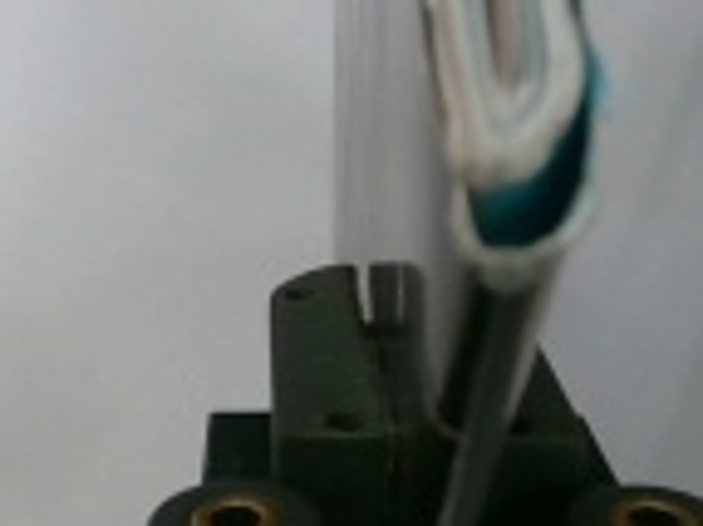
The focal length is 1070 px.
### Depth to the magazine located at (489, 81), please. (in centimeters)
5.3 cm

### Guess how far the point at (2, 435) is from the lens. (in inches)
13.5 in

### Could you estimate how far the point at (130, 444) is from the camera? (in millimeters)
339 mm

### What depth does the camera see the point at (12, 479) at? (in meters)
0.334 m

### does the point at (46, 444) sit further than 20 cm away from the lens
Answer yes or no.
Yes

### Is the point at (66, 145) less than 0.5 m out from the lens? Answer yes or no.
Yes

